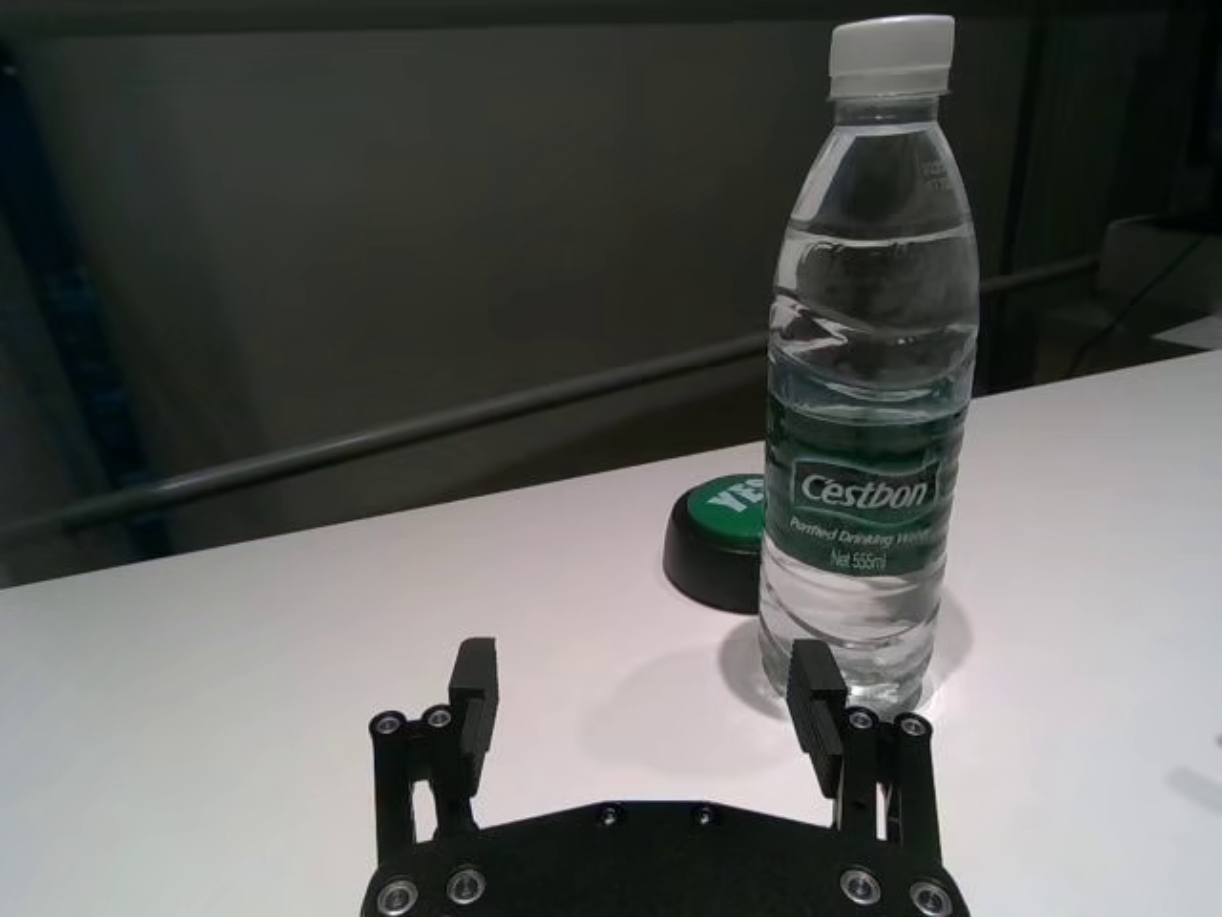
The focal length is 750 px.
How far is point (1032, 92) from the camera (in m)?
1.204
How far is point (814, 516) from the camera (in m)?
0.242
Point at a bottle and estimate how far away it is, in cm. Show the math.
Location: (871, 362)
Edges: (769, 361), (973, 368)
Size in pixels = sqrt((973 - 769)**2 + (368 - 361)**2) = 204 px
Actual size ~ 6.1 cm
Depth = focal length * actual size / size in pixels = 750 * 6.1 / 204 = 22.4 cm
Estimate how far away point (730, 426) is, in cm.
107.4
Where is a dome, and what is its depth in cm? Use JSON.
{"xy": [720, 541], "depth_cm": 33.2}
